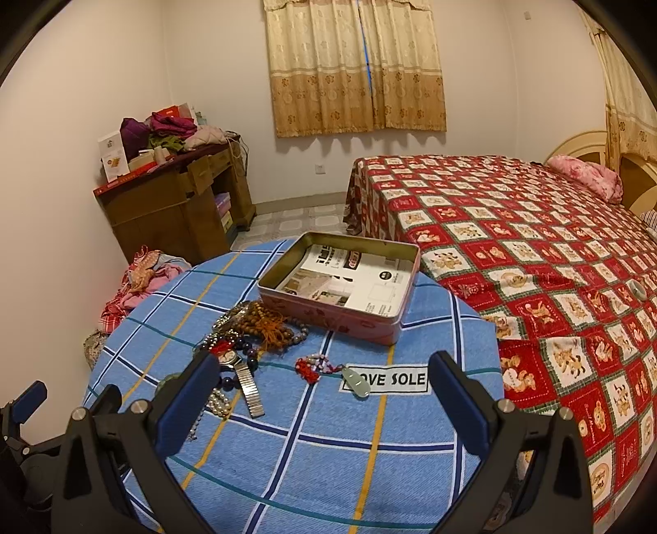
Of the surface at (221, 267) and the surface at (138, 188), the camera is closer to the surface at (221, 267).
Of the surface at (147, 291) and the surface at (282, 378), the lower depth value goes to the surface at (282, 378).
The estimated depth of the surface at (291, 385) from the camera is 10.3 inches.
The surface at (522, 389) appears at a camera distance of 7.9 inches.
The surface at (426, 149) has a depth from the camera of 76.5 inches.
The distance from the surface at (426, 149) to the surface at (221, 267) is 87.5 inches.
